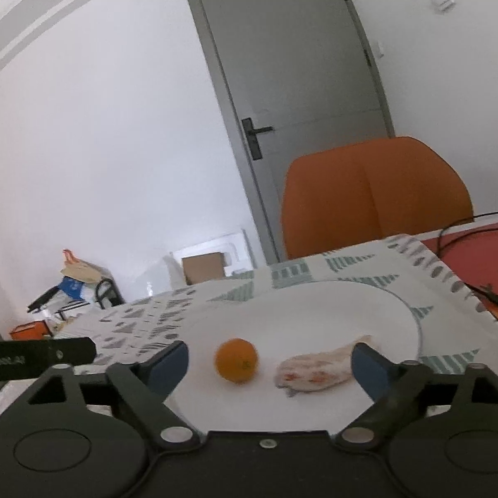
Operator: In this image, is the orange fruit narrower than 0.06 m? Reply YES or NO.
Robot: YES
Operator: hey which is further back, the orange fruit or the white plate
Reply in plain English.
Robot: The white plate sits farther back.
